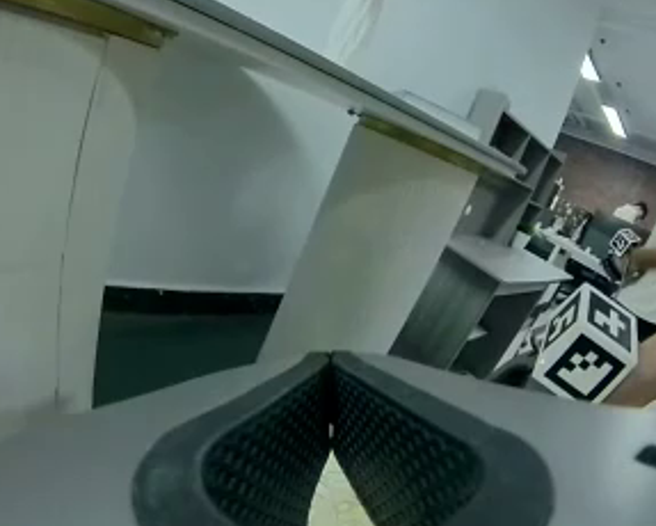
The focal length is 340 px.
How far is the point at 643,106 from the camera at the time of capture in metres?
3.573

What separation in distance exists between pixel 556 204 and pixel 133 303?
4.535 m

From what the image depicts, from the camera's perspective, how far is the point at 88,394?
547mm

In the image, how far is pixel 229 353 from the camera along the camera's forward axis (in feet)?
3.292

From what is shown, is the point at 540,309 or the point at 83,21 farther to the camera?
the point at 540,309

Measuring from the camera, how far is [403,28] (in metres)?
0.879

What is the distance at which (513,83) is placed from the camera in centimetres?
130.4

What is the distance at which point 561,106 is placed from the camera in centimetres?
166.8

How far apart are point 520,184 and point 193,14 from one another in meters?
1.758

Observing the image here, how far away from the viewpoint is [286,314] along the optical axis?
81.6 centimetres

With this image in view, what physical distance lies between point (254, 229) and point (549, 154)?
1530 millimetres

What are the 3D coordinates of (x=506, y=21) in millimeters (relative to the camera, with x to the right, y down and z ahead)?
(738, -947, 1084)

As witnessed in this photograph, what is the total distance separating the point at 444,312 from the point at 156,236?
1.079 meters

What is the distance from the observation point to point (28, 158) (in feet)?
0.748

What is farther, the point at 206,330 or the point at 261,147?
the point at 206,330

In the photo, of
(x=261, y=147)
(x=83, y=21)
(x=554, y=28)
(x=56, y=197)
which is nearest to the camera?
(x=83, y=21)

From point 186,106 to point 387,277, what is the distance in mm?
590

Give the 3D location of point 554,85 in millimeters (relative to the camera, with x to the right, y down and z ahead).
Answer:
(1256, -919, 1518)

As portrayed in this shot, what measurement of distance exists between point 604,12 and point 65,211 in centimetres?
405.4

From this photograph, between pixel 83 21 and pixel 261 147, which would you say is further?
pixel 261 147

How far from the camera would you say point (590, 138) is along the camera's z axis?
4985 mm

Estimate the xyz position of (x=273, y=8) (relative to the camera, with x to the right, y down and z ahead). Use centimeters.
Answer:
(-13.4, -59.8, 67.1)

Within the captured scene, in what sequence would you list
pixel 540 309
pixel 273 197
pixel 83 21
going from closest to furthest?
pixel 83 21
pixel 273 197
pixel 540 309
